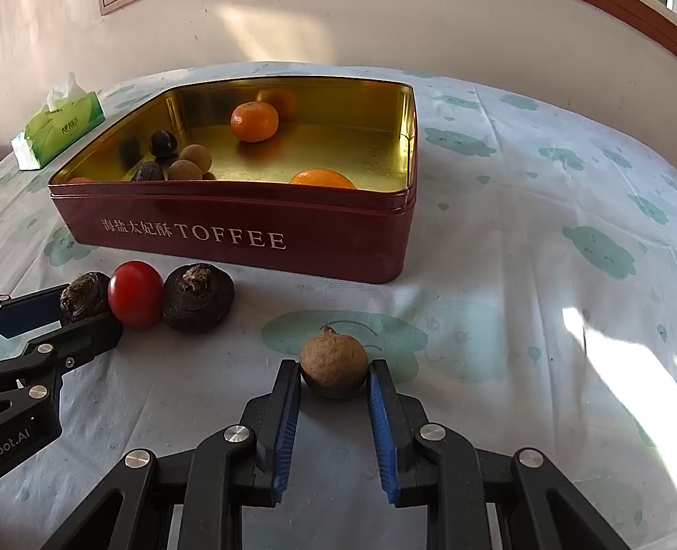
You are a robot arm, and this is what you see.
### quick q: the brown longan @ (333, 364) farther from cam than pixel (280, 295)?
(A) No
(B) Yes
(A) No

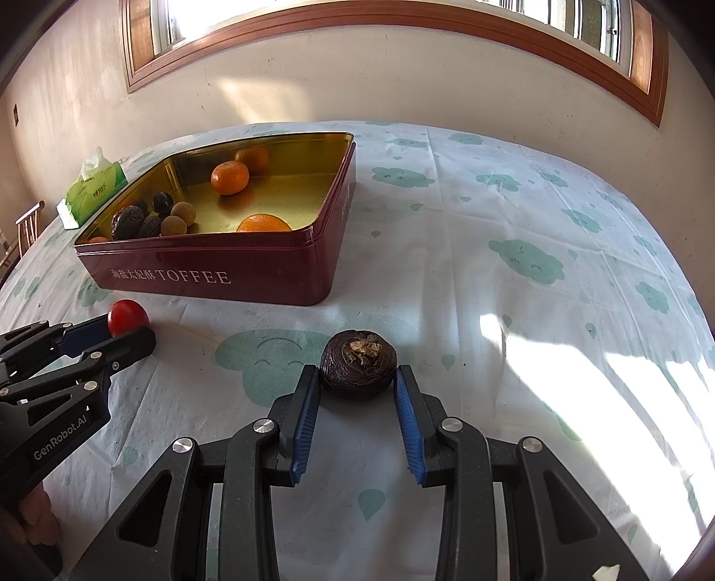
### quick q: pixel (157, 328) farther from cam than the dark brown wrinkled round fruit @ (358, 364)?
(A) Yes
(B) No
(A) Yes

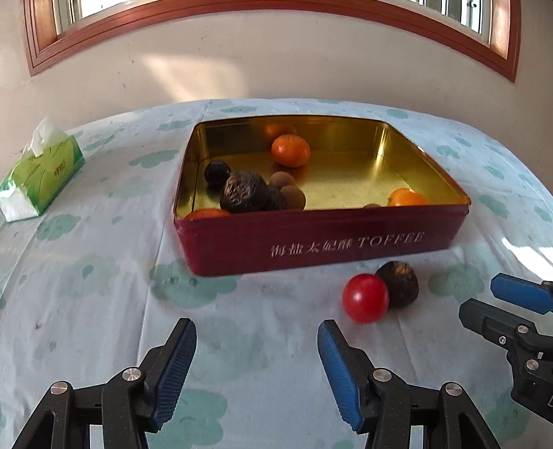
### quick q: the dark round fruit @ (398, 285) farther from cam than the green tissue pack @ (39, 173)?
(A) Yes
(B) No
(B) No

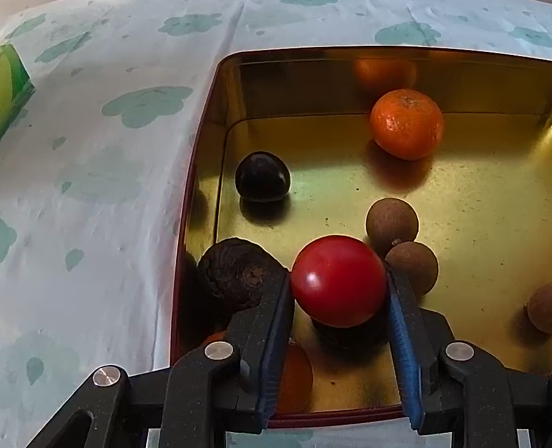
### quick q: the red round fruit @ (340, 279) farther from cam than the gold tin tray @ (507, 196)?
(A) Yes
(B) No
(B) No

